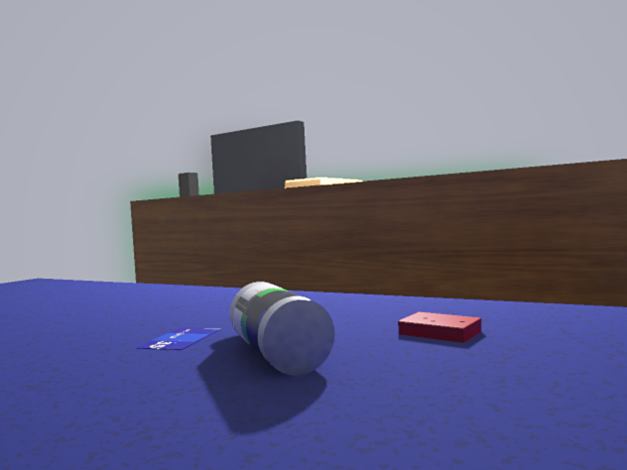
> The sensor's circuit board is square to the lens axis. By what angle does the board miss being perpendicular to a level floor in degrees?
3 degrees.
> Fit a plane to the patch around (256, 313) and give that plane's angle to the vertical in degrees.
32 degrees.
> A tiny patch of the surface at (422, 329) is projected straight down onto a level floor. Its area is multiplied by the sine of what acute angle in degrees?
1 degree.
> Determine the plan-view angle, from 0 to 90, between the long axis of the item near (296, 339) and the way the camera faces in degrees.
22 degrees.
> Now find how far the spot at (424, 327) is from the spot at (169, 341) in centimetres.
26.4 cm.
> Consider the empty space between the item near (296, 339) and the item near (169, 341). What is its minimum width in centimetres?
3.3 cm.
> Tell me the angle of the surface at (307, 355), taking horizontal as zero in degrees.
90 degrees.
